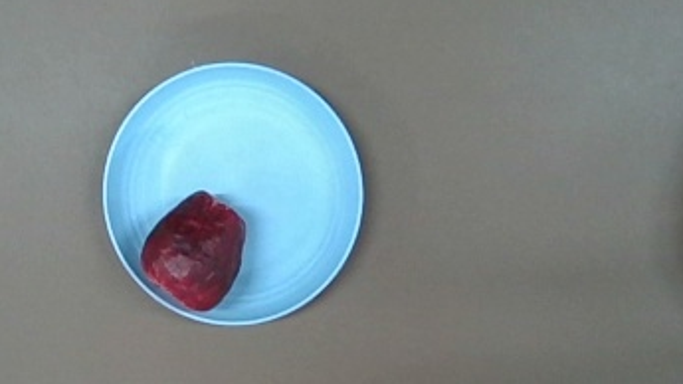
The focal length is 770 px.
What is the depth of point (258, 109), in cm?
59.0
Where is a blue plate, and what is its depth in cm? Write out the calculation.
Pixel: (242, 133)
Endpoints: (103, 193), (363, 193)
Span in pixels = 363 - 103 = 260 px
Physical span ~ 19.9 cm
Distance = focal length * physical span / span in pixels = 770 * 19.9 / 260 = 58.9 cm
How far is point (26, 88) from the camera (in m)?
0.602
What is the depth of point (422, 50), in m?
0.581
